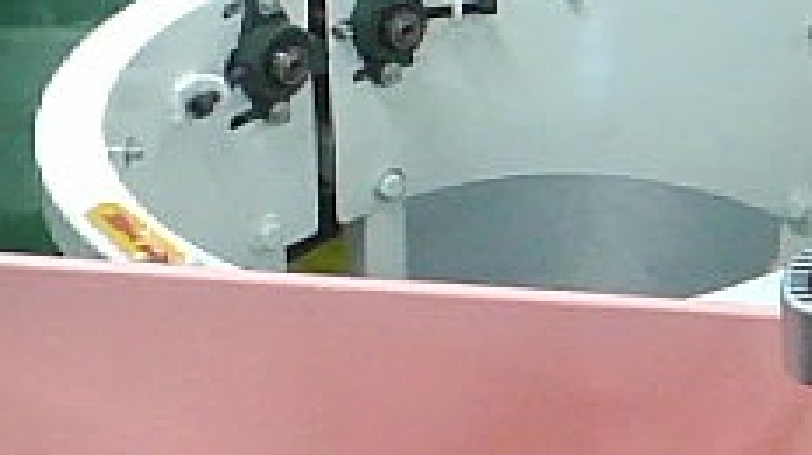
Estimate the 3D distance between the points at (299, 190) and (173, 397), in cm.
82.0
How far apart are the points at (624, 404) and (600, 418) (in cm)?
0.9
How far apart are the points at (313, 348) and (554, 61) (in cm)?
91.0
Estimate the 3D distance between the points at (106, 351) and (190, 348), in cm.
2.4
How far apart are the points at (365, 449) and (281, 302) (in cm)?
6.2
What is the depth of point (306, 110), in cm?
133.0
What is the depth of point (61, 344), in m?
0.492
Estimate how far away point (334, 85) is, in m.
1.337
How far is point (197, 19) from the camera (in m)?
1.193
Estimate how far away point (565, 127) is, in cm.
142.1
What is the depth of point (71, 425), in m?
0.510
